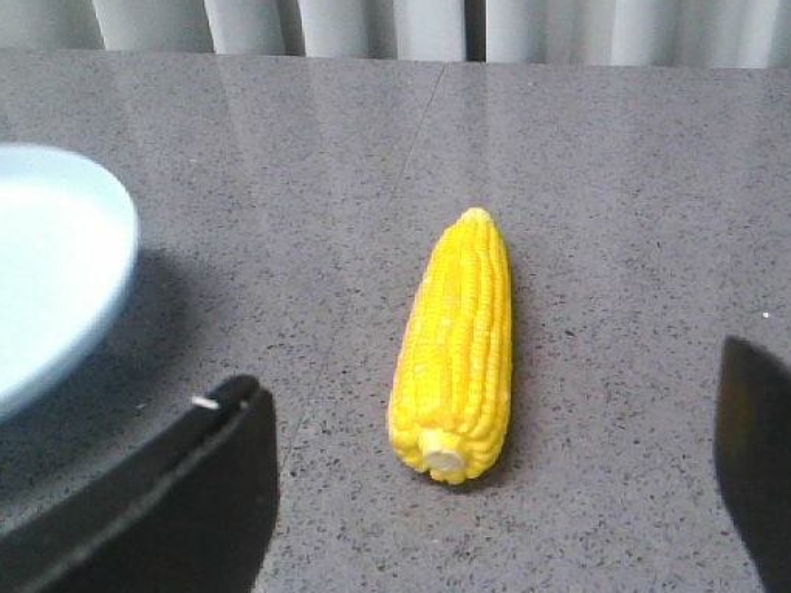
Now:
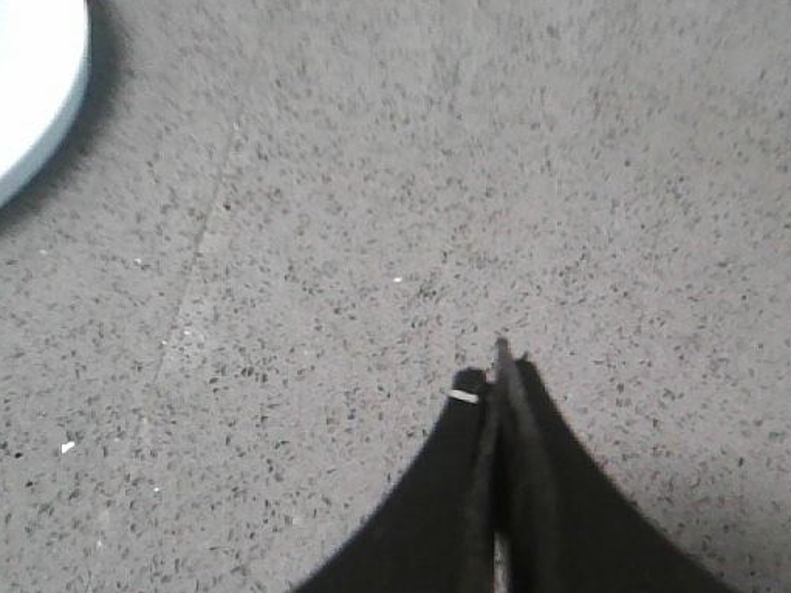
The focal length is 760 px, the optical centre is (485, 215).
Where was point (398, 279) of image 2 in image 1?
[436, 540]
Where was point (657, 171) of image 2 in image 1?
[662, 448]
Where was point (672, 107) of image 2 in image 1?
[673, 394]
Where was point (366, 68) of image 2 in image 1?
hidden
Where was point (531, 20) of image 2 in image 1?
[552, 322]
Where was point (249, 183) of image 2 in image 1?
[313, 453]
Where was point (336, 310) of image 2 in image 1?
[381, 568]
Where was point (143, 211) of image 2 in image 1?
hidden
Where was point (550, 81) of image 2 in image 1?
[568, 371]
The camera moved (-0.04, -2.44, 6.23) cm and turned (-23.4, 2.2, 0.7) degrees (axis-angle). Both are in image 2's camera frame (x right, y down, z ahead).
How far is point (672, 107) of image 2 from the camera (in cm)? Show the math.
In image 1: (673, 394)
Lens distortion: small
Corrected for the turn = (673, 394) rotated by (23.4, -2.2, -0.7) degrees = (640, 77)
Disparity in x = 640 - 672 = -32 px
Pixels from centre = 640 - 485 = 155 px
Depth = (focal length · move right - pixels from centre · move ahead) / disparity = (760 · (-0.04) - 155 · 6.23) / (-32) = (-30.4 - 965.65) / (-32) = -996.05 / (-32) = 31.1 cm
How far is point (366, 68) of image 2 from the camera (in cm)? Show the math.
In image 1: hidden, so can't triangulate
Depth ≈ 31.9 cm
